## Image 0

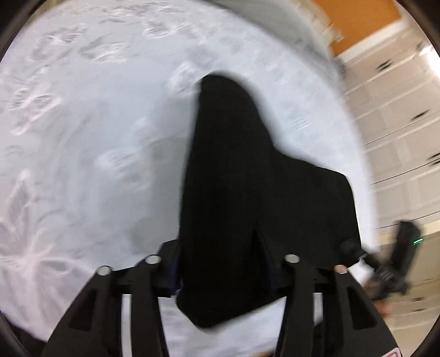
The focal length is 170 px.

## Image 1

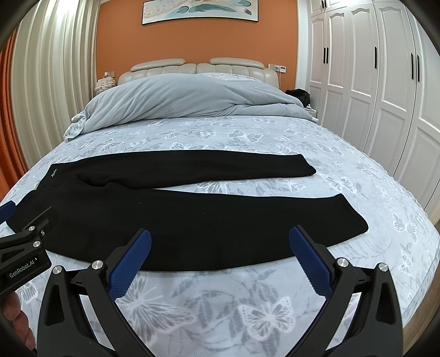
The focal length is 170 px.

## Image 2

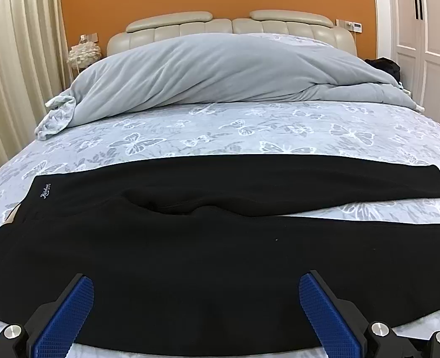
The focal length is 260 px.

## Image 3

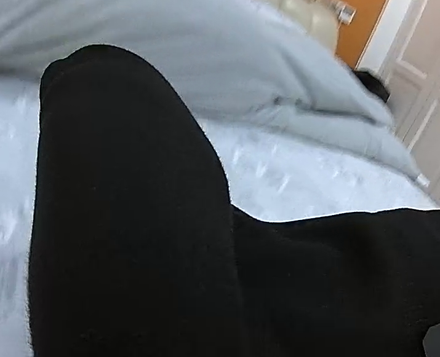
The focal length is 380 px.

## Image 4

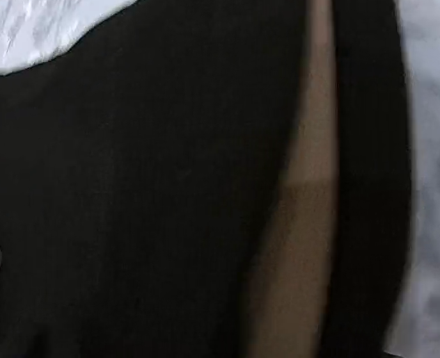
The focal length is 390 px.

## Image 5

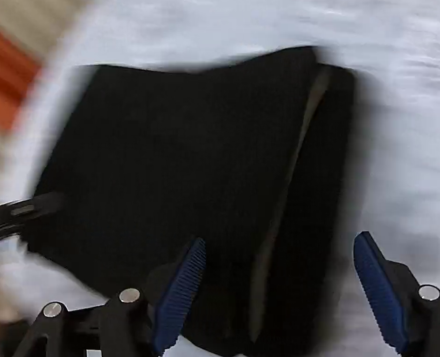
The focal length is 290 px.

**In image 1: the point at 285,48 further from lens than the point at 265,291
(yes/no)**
Yes

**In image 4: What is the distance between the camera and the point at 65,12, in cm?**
34.7

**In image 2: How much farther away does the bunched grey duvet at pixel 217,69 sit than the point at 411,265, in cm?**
60.5

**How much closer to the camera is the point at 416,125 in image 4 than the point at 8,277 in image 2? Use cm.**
12.0

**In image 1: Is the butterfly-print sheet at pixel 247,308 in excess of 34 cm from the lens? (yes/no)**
No

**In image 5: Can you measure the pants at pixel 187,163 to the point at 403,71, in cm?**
16.4

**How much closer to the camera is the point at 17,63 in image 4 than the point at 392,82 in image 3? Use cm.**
167.1

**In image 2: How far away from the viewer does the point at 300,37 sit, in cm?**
154.9

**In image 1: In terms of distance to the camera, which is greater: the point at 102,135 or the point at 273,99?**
point at 273,99

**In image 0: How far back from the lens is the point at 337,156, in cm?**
46.1

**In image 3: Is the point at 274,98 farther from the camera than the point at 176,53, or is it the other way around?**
point at 274,98

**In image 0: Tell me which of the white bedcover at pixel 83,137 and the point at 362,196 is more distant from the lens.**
point at 362,196

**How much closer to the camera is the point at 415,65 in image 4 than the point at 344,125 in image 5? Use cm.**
4.4

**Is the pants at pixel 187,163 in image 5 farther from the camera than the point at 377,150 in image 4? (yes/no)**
Yes

